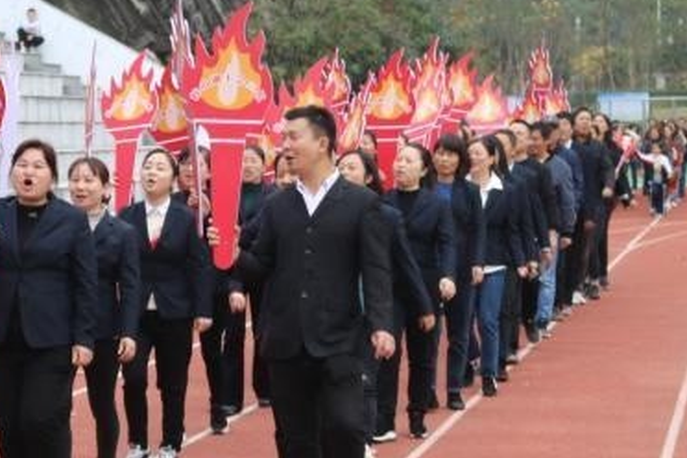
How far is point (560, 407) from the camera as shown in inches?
622

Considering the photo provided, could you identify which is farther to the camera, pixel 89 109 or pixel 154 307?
pixel 89 109

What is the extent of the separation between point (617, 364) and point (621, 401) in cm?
244

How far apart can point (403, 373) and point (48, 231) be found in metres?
7.82

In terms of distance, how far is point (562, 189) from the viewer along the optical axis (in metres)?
21.9

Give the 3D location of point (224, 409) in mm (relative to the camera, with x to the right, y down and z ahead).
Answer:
(-747, 1132, 14588)

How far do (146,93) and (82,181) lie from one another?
580 cm

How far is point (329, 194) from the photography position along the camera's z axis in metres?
10.5

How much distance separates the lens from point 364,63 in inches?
1865

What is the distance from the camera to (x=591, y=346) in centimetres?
2005

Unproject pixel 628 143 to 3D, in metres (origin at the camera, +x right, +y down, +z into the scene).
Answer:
(5.38, -1.62, 44.65)

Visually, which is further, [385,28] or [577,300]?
[385,28]

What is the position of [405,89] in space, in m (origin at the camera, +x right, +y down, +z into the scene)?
(0.55, -1.25, 20.94)

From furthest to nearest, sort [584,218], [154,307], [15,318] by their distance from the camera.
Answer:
[584,218], [154,307], [15,318]

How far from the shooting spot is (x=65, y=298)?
10.5m

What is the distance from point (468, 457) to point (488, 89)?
13.8 meters

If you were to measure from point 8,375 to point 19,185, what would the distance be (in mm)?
866

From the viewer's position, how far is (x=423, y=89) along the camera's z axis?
23233 millimetres

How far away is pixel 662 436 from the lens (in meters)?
14.3

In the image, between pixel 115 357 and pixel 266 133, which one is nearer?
pixel 115 357

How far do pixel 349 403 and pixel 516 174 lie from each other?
7.95 metres

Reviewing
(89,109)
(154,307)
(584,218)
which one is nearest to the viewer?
(154,307)

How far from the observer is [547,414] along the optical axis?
1542 centimetres
